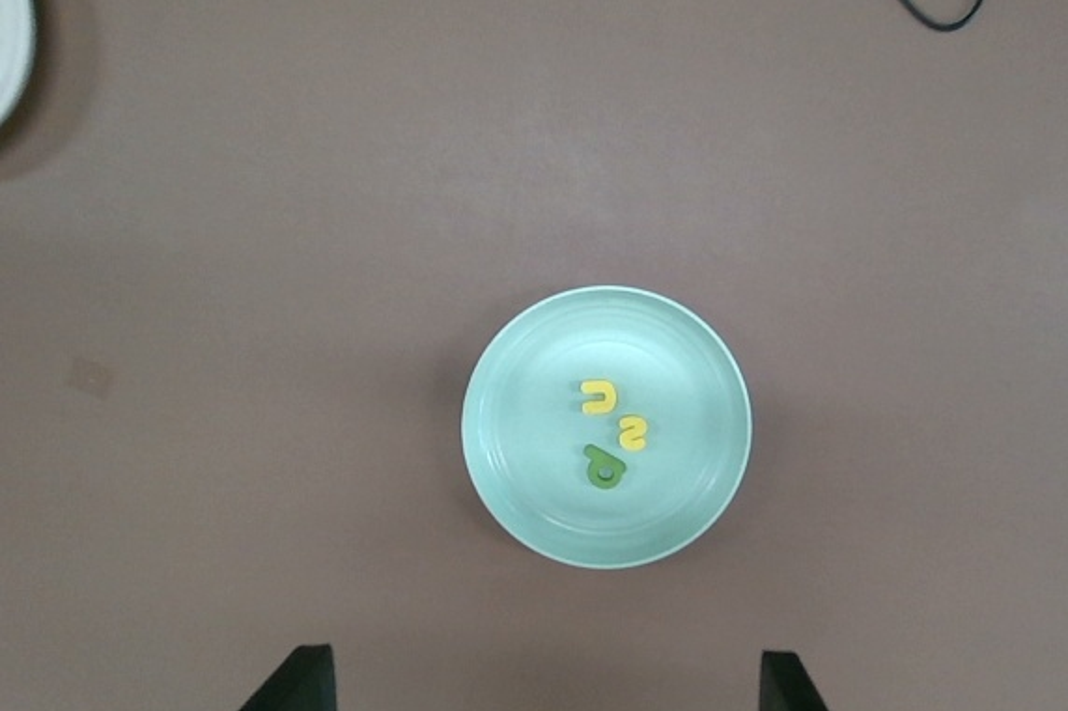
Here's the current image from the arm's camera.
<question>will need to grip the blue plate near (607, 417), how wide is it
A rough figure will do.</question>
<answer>20 cm.</answer>
